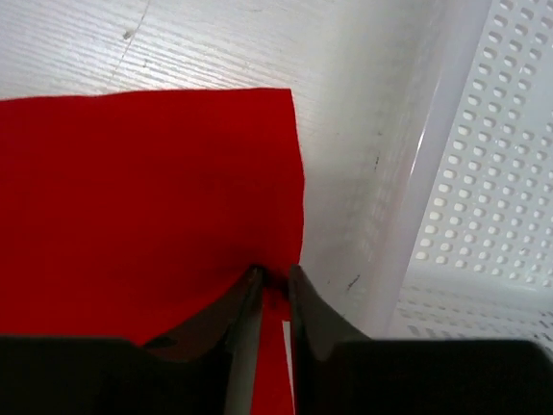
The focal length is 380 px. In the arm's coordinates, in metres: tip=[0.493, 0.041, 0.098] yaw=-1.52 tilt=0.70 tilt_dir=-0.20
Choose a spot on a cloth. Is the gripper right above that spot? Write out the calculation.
Cloth: pixel (132, 203)
Where the gripper would land: (257, 236)
Gap right in the image ≈ -0.065 m
Gap up in the image ≈ 0.020 m
Image right, in the arm's axes = (cos(yaw), sin(yaw)) = (cos(-1.52), sin(-1.52)) = (0.051, -0.999)
Image up, in the arm's axes = (-sin(yaw), cos(yaw)) = (0.999, 0.051)
Move = gap right · image right + gap up · image up = -0.065 · (0.051, -0.999) + 0.020 · (0.999, 0.051) = (0.017, 0.066) m
New position = tip + move = (0.493, 0.041) + (0.017, 0.066) = (0.510, 0.107) m
Distance to move = √(0.017² + 0.066²) = 0.068 m
Lined up (within 0.02 m)? 0.068 ≥ 0.02, so no
